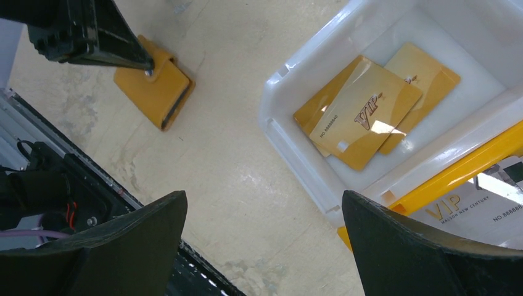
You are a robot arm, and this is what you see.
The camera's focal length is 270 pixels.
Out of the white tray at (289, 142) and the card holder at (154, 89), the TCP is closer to the white tray.
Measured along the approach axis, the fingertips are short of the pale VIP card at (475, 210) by 2.7 centimetres.
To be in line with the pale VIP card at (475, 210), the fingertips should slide 16.7 centimetres to the right.
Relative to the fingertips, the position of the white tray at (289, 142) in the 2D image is higher.
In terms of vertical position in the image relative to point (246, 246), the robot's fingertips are further up.
